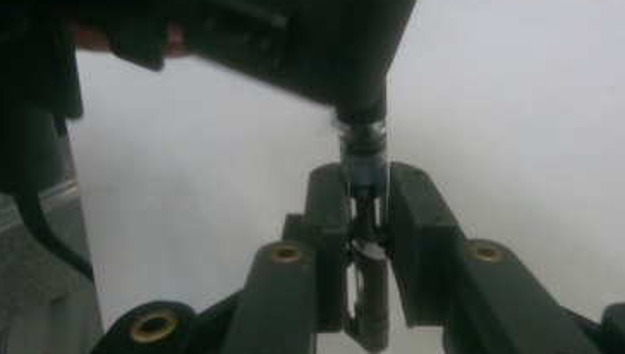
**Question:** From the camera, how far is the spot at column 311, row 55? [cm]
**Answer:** The spot at column 311, row 55 sits about 6.5 centimeters away.

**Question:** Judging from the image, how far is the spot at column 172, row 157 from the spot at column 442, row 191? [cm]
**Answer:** The distance is about 17.1 centimeters.

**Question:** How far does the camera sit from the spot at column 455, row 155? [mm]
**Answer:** 213 millimeters.

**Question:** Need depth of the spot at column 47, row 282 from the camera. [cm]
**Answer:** Roughly 105.1 centimeters.

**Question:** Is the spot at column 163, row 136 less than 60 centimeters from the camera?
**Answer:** yes

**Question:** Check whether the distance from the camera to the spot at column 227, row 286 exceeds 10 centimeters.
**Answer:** yes

